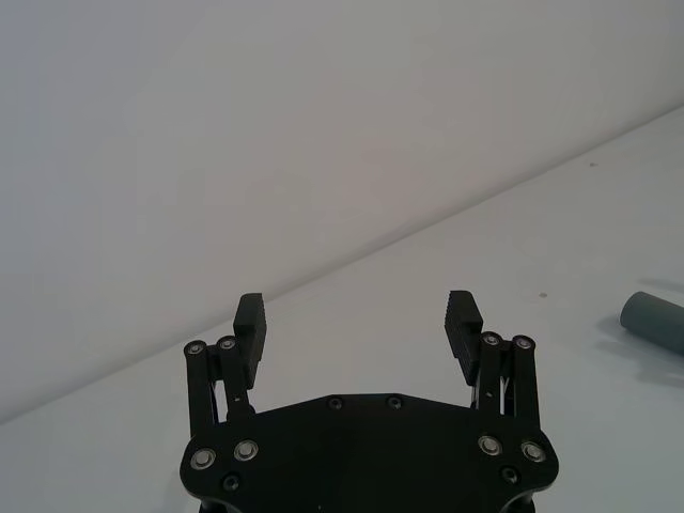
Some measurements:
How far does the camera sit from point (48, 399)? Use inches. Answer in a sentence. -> It's roughly 15.3 inches from the lens.
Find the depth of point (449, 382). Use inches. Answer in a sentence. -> It's about 12.1 inches away.
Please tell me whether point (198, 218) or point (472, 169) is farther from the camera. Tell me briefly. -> Point (472, 169).
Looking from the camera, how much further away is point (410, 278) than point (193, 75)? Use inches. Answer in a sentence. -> I'd say 3.5 inches.
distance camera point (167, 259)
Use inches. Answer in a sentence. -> It's 15.3 inches away.
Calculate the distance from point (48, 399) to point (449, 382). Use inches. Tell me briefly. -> Close to 14.3 inches.
